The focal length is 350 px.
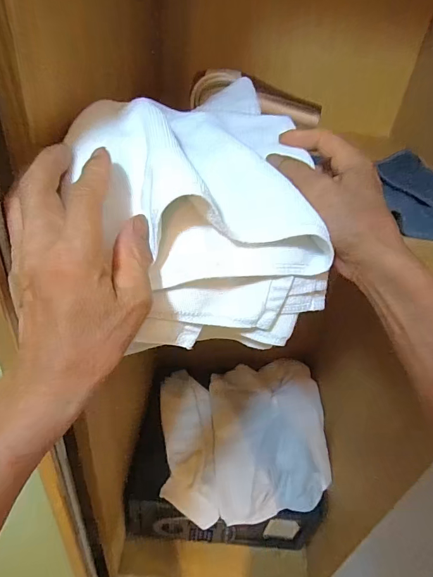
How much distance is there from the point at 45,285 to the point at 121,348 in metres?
0.054

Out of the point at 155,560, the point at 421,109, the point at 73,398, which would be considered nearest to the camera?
the point at 73,398

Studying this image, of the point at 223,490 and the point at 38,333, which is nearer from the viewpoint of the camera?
the point at 38,333

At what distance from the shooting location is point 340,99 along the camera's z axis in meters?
0.653

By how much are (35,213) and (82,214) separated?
0.031 meters

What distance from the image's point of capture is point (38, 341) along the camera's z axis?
0.632 feet

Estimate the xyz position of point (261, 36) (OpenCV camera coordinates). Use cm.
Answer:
(8.0, -45.3, 61.5)

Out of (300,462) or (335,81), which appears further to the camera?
(300,462)

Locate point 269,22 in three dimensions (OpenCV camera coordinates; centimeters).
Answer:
(9.3, -46.6, 59.9)

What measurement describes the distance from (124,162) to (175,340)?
13.6cm

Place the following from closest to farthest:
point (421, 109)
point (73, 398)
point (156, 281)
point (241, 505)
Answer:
point (73, 398)
point (156, 281)
point (421, 109)
point (241, 505)

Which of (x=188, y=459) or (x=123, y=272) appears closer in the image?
(x=123, y=272)

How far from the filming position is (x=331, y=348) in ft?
3.070

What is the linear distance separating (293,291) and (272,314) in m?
0.024

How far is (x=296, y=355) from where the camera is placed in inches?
39.42

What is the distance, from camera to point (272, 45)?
2.046ft

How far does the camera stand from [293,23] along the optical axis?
0.594 m

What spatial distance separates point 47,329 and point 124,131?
0.157 meters

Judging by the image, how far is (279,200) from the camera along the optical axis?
0.246 metres

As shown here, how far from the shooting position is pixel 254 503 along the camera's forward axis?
29.75 inches

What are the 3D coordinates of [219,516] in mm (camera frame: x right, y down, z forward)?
(6, 469, 746)

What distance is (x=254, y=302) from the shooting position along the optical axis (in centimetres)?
26.3

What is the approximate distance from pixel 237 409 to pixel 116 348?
2.550 ft
